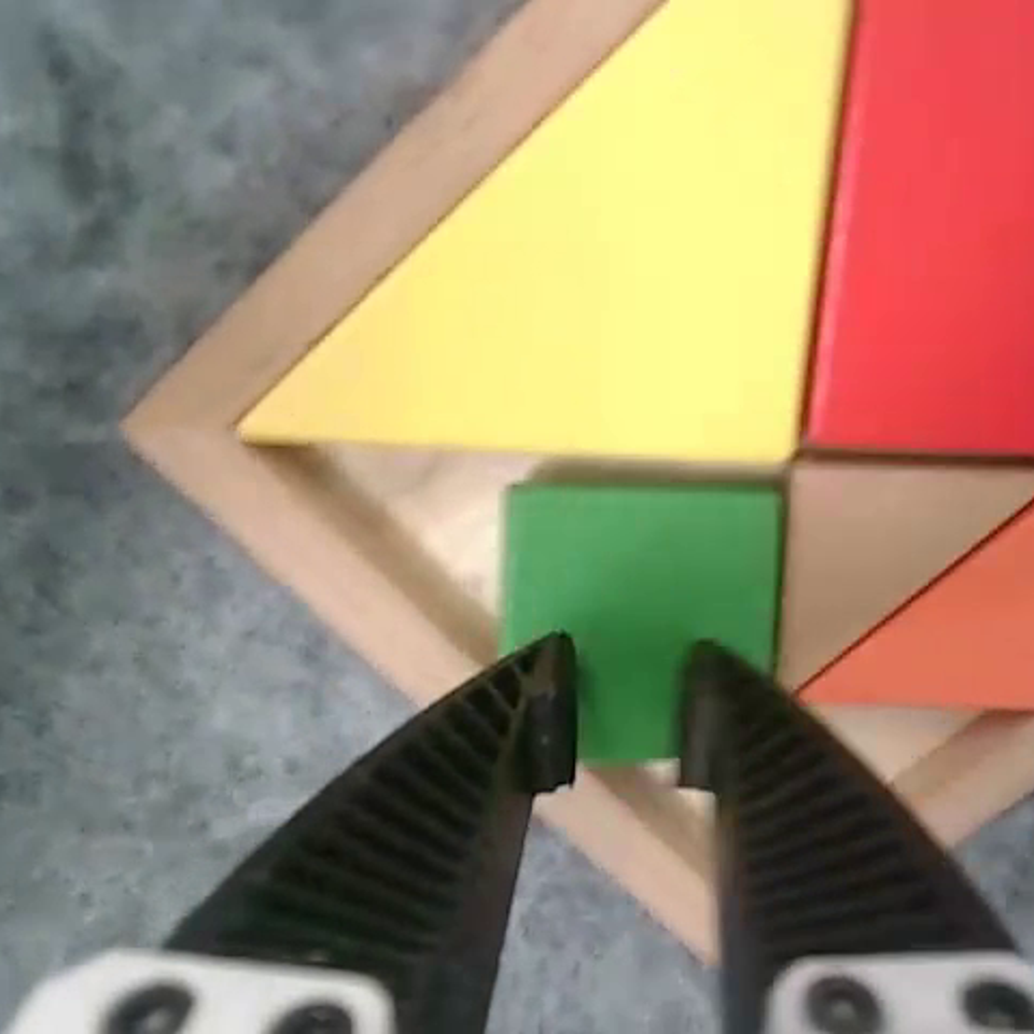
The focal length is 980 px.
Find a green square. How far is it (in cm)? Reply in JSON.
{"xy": [643, 582], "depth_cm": 13.1}
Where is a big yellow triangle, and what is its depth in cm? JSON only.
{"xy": [615, 238], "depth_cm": 11.7}
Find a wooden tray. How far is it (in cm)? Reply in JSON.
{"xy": [311, 554], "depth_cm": 13.1}
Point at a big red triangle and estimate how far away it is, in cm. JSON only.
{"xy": [1000, 238], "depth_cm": 11.7}
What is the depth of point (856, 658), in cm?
13.6
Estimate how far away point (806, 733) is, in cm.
10.7
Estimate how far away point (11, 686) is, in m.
0.14
